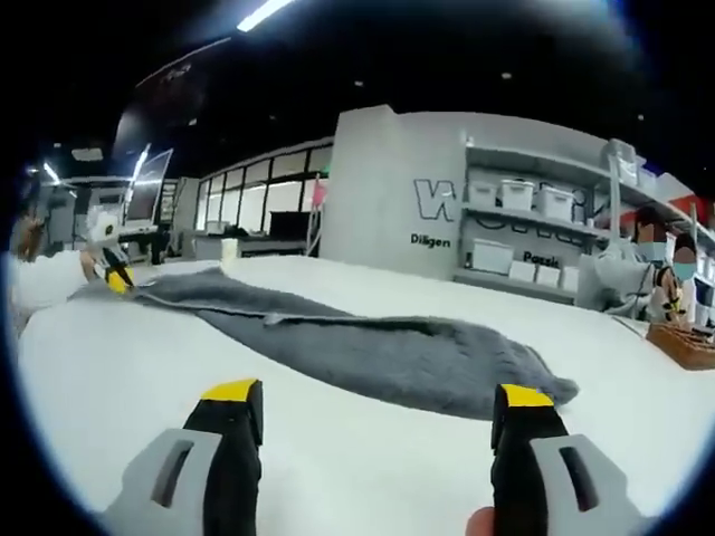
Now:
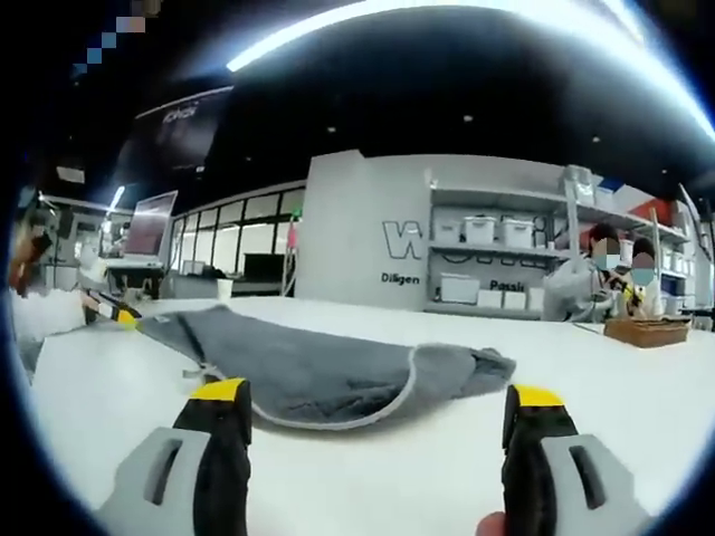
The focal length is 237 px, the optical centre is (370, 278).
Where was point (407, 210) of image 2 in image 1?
[440, 170]
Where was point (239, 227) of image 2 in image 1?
[266, 186]
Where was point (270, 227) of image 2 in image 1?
[298, 185]
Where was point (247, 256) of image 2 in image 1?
[273, 214]
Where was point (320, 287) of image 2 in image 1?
[345, 247]
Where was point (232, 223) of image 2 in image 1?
[259, 182]
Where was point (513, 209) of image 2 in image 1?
[553, 177]
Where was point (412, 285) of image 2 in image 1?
[443, 248]
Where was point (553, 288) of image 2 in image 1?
[592, 274]
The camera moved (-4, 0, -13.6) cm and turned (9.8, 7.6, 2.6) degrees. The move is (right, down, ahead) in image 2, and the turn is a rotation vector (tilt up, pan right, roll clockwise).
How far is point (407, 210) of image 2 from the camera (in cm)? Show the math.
In image 1: (440, 170)
Lens distortion: too large to triangulate
Estimated depth ≈ 280.1 cm
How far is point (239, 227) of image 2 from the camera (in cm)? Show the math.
In image 1: (266, 186)
Lens distortion: too large to triangulate
Estimated depth ≈ 432.5 cm
